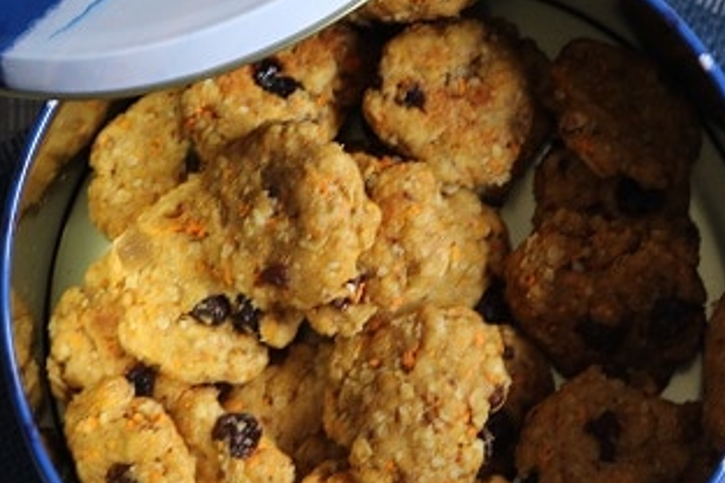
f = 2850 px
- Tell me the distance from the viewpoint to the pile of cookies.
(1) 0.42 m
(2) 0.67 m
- (2) 0.67 m
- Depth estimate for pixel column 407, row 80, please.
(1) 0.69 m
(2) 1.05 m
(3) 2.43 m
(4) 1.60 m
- (1) 0.69 m
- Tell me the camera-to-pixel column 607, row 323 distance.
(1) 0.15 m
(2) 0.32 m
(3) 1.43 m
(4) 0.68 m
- (4) 0.68 m
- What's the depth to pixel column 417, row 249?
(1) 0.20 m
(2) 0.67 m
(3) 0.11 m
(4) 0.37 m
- (2) 0.67 m
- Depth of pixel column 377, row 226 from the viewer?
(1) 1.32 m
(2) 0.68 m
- (2) 0.68 m
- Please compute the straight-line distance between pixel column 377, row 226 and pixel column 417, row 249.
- 0.01 m
